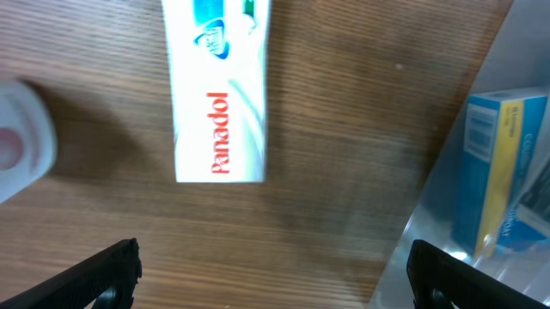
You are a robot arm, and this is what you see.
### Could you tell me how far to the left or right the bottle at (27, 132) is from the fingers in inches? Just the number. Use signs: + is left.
+5.4

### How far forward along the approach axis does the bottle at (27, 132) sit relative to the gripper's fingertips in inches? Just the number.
2.8

